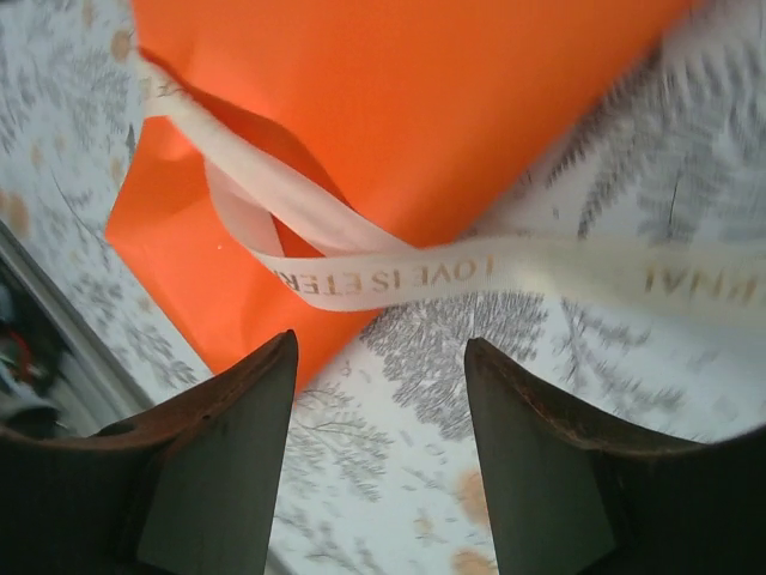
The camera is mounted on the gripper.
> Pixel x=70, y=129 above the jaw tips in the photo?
yes
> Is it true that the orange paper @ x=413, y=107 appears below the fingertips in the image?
no
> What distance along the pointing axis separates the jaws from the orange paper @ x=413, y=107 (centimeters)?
6.7 centimeters
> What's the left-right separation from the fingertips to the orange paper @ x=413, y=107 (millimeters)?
right 11 millimeters
